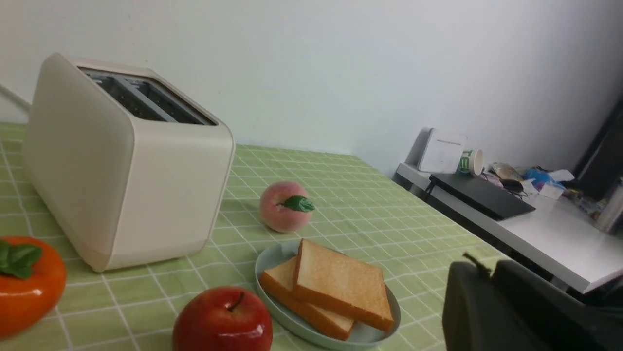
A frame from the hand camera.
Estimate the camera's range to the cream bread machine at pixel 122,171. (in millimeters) I'd estimate 381 mm.
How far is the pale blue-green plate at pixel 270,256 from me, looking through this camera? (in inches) The camera is 22 in from the pale blue-green plate at pixel 270,256.
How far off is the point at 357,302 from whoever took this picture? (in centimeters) Depth: 49 cm.
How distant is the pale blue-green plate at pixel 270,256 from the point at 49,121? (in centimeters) Estimated: 29 cm.
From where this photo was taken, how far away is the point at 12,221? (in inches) The point at 12,221 sits about 18 in away.
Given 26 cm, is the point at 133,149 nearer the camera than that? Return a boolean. false
